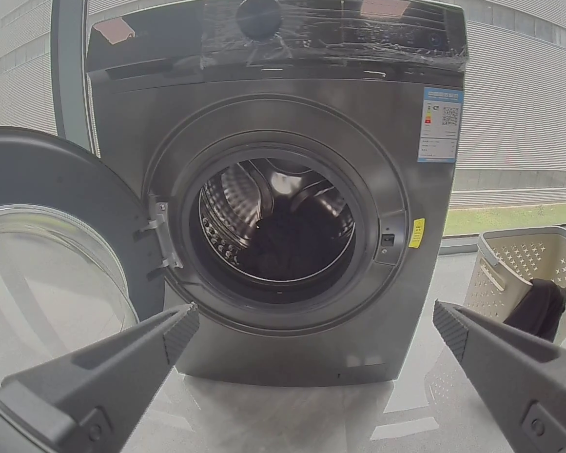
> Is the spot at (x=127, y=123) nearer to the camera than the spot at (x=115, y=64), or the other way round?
the spot at (x=115, y=64)
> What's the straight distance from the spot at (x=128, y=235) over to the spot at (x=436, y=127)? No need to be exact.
48 cm
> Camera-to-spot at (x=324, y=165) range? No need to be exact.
35 cm
